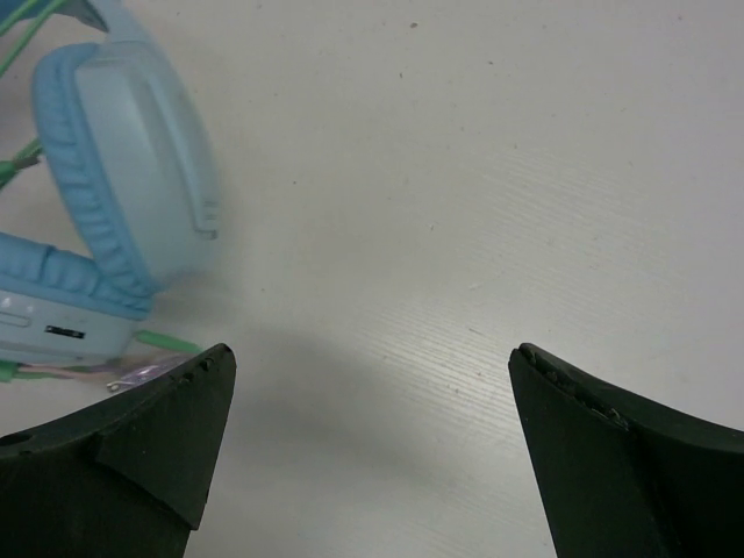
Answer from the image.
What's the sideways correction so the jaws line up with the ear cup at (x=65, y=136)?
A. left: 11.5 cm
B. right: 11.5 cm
A

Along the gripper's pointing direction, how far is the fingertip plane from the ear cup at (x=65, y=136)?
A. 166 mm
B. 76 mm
B

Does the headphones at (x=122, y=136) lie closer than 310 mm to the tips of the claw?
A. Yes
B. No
A

